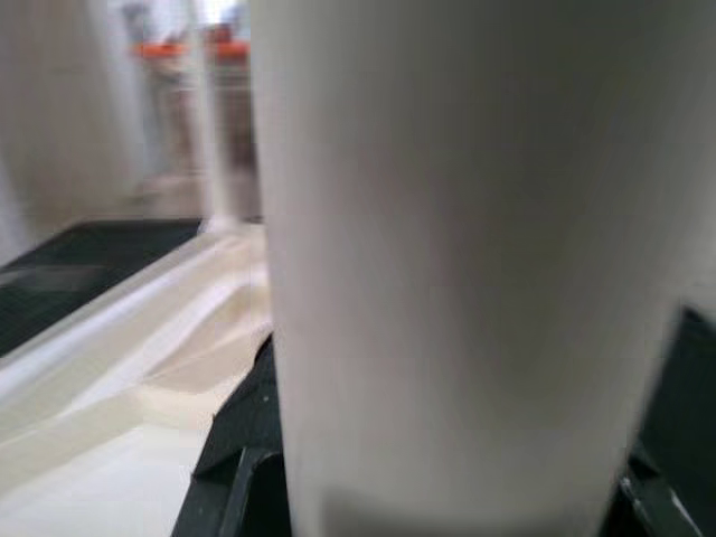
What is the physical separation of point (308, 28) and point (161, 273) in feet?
1.423

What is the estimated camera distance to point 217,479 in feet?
0.201

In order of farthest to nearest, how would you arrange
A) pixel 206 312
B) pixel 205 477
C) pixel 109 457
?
1. pixel 206 312
2. pixel 109 457
3. pixel 205 477

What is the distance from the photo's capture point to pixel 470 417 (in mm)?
55

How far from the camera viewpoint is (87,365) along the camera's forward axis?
1.018 ft

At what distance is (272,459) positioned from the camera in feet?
0.208

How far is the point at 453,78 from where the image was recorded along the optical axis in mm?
42

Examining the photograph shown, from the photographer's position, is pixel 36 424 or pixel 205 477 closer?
pixel 205 477

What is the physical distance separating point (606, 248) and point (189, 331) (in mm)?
365

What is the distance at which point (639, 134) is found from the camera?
0.043 metres

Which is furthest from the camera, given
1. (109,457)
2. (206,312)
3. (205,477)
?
(206,312)

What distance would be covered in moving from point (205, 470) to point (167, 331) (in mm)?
327

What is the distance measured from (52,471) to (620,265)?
0.299 metres

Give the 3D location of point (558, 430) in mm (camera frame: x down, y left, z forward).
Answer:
(21, -25, 56)

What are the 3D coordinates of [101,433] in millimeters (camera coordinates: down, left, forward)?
(102, 154, 271)

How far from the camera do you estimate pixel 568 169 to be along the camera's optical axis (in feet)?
0.141

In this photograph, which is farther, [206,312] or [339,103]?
[206,312]

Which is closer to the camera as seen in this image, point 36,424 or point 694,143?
point 694,143

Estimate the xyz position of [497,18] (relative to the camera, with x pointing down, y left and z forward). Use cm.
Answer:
(-2.2, -1.3, 4.0)

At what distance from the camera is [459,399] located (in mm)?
54

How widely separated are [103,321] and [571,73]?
1.249 ft

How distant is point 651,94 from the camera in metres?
0.042
